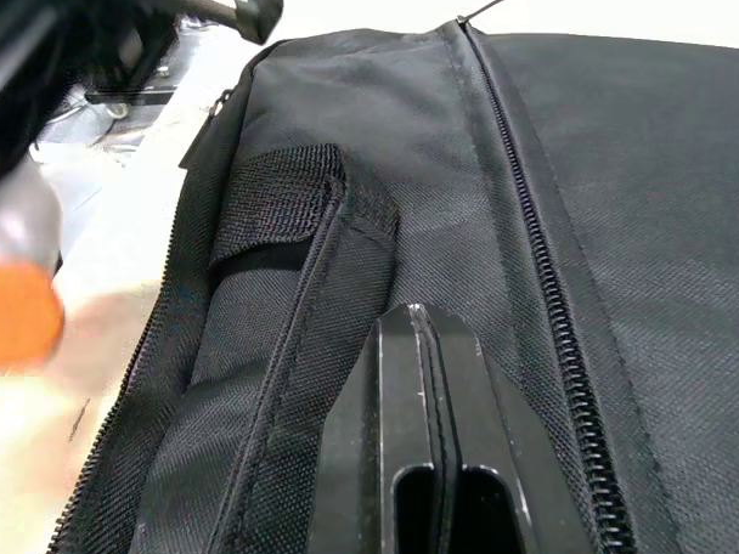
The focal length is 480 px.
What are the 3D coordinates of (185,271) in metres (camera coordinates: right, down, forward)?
(-0.048, -0.001, 0.124)

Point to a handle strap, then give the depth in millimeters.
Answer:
(283, 220), 120 millimeters

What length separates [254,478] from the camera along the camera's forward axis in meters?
0.075

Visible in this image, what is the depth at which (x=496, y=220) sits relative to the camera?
4.66 inches

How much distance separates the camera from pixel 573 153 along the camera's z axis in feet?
0.451

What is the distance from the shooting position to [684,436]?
7.9cm

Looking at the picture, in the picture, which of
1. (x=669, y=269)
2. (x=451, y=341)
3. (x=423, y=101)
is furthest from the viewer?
(x=423, y=101)

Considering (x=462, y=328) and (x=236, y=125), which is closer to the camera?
(x=462, y=328)

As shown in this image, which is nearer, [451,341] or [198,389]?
[451,341]

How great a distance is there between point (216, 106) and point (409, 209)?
13.9cm

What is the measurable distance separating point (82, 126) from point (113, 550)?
0.190 metres

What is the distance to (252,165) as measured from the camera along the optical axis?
141 millimetres

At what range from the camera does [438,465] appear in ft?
0.191

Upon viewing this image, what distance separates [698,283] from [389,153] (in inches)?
3.54

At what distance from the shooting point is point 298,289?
0.336ft

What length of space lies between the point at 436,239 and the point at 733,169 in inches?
3.39

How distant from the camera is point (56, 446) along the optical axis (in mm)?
143

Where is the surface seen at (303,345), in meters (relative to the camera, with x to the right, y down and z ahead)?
(-0.013, 0.013, 0.093)
